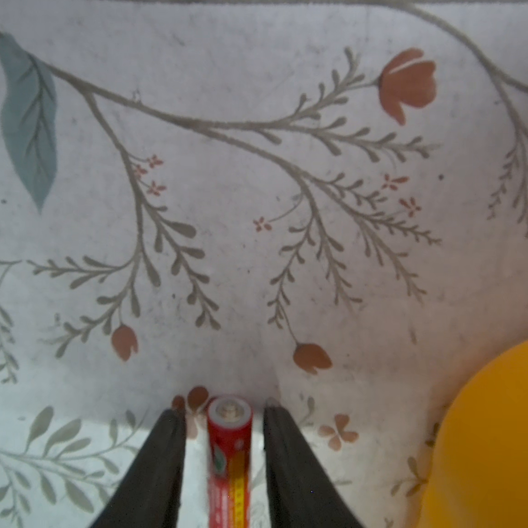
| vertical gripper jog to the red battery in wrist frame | 0.6 cm up |
